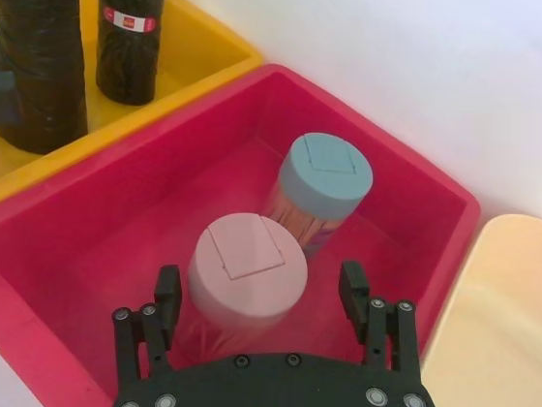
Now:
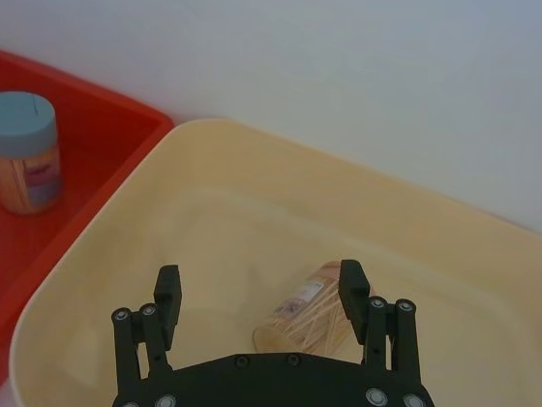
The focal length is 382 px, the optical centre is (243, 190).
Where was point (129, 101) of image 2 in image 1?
[429, 168]
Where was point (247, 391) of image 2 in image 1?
on the gripper
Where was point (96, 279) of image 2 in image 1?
hidden
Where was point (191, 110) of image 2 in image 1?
[493, 196]
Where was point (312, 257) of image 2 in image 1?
out of view
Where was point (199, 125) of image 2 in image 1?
[517, 226]
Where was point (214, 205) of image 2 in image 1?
[480, 316]
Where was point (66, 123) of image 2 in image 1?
hidden
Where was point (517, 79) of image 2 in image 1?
out of view
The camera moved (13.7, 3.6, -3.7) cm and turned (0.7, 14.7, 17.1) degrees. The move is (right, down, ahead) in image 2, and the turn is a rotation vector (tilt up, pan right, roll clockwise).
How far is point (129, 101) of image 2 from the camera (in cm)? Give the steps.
Match in image 1: (429, 168)
Lens distortion: small
Corrected for the turn = (429, 168) rotated by (-0.7, -14.7, -17.1) degrees = (308, 139)
Shift in x = 308 - 129 = 179 px
Pixels from centre = 308 - 243 = 65 px
Depth = (focal length * move right - pixels from centre * move ahead) / shift = (382 * 13.7 - 65 * (-3.7)) / 179 = (5233.4 - (-240.5)) / 179 = 5473.9 / 179 = 30.6 cm
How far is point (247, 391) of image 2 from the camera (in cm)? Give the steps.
Match in image 1: it moves with the camera, so can't triangulate
Depth by eye: about 10.0 cm
